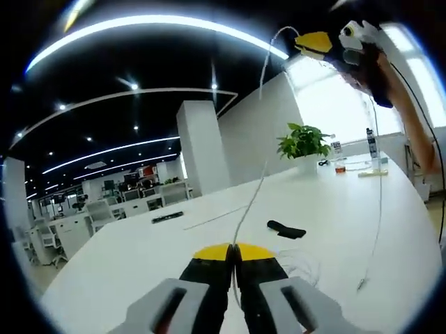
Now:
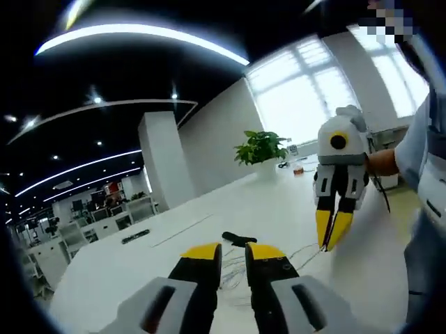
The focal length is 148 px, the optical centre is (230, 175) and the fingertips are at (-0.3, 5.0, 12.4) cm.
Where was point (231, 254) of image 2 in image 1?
[281, 245]
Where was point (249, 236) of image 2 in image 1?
[297, 227]
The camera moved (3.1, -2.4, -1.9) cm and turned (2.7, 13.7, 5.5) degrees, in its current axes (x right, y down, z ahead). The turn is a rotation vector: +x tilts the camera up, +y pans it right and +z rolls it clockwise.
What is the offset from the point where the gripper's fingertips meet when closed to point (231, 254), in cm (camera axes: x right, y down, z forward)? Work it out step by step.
In image 1: (281, 245)
Lens distortion: too large to triangulate
Depth by eye ≈ 24.2 cm
Right of the camera ≈ 0.3 cm
Down from the camera ≈ 14.4 cm
From the fingertips = (right, down, depth) - fingertips = (0.3, 14.4, 24.2) - (-0.3, 5.0, 12.4) = (0.6, 9.4, 11.8) cm
If I closed now, would that point be between the fingertips? no
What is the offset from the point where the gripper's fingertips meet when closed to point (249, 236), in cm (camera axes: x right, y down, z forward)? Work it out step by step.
In image 1: (297, 227)
Lens distortion: too large to triangulate
Depth by eye ≈ 30.4 cm
Right of the camera ≈ 4.3 cm
Down from the camera ≈ 13.4 cm
From the fingertips = (right, down, depth) - fingertips = (4.3, 13.4, 30.4) - (-0.3, 5.0, 12.4) = (4.6, 8.4, 18.0) cm
If I closed now, would that point be between the fingertips? no
